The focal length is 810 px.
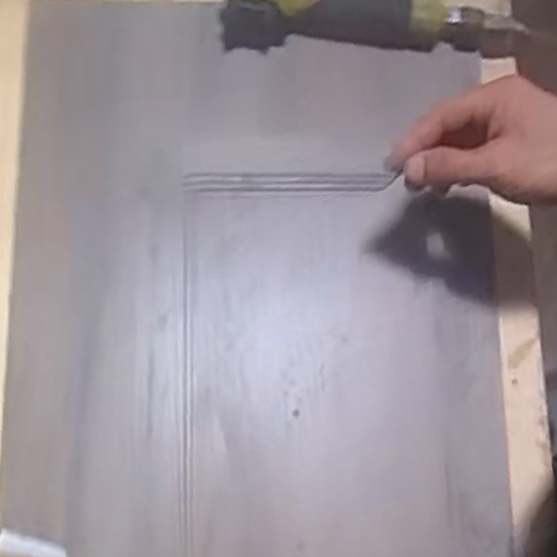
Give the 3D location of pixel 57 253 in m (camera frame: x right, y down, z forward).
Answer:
(-0.162, -0.017, 0.594)

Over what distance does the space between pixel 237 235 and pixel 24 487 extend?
0.243 metres

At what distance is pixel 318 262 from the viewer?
623mm

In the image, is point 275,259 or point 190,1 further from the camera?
point 190,1

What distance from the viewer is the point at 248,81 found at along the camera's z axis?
0.708 metres

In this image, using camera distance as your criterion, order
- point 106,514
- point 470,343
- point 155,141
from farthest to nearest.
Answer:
point 155,141 > point 470,343 > point 106,514

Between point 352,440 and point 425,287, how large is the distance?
0.434 feet

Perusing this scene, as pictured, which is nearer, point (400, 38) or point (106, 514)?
point (106, 514)

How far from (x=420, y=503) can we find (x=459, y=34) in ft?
1.234

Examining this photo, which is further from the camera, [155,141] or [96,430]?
[155,141]

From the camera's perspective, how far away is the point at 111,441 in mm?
565

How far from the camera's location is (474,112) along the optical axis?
52.8 centimetres

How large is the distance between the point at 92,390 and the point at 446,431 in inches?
10.33

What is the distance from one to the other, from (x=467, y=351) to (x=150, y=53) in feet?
1.164

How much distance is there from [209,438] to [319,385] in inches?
3.54

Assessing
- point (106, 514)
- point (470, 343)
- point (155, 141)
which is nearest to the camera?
point (106, 514)

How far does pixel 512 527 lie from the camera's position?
572 mm

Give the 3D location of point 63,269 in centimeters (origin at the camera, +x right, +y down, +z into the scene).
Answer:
(-15.7, -0.6, 59.1)

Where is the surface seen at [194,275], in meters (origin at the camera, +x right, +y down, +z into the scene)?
(-0.063, -0.001, 0.610)

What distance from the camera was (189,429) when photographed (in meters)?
0.575

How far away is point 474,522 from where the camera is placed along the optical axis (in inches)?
22.47

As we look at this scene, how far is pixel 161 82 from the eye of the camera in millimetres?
692

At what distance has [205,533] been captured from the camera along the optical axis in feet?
1.808
